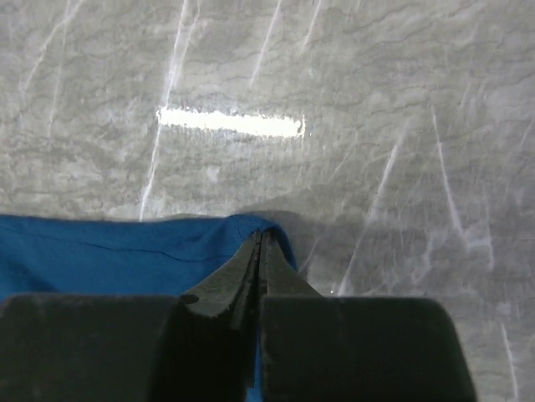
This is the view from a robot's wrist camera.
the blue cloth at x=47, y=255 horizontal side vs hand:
left
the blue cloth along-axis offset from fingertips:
2.9 cm
